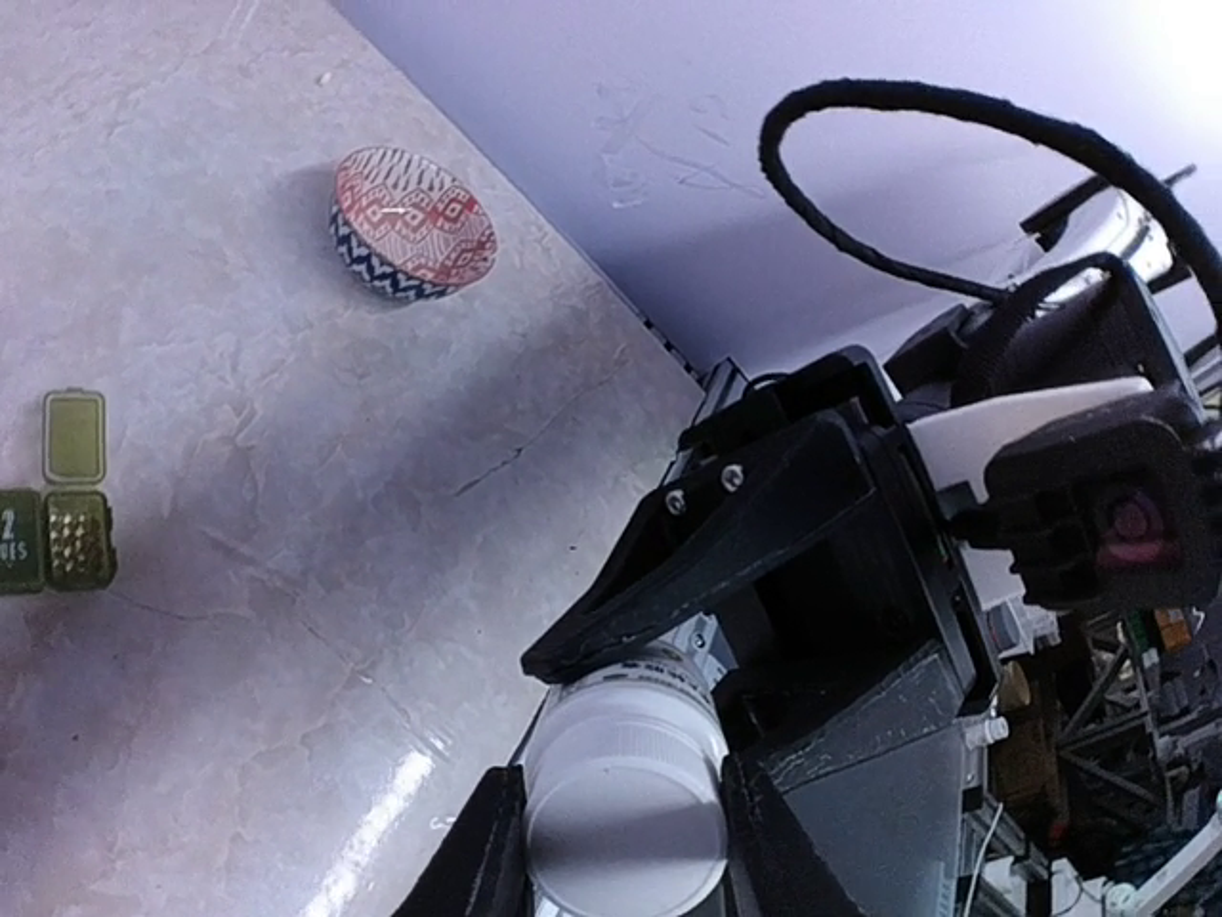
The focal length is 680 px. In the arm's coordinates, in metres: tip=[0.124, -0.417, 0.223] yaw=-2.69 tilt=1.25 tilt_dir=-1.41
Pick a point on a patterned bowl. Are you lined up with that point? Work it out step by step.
Patterned bowl: at (413, 234)
Going straight down, the gripper lands at: (621, 793)
Gap right in the image ≈ -0.017 m
Gap up in the image ≈ 0.378 m
Image right, in the arm's axes = (cos(yaw), sin(yaw)) = (cos(-2.69), sin(-2.69)) = (-0.900, -0.436)
Image up, in the arm's axes = (-sin(yaw), cos(yaw)) = (0.436, -0.900)
Move = gap right * image right + gap up * image up = -0.017 * (-0.900, -0.436) + 0.378 * (0.436, -0.900) = (0.180, -0.333) m
Goal = tip + move = (0.124, -0.417) + (0.180, -0.333) = (0.304, -0.750) m
Length of the move = sqrt(0.180^2 + (-0.333)^2) = 0.379 m
Lined up (within 0.02 m)? 0.379 >= 0.02, so no
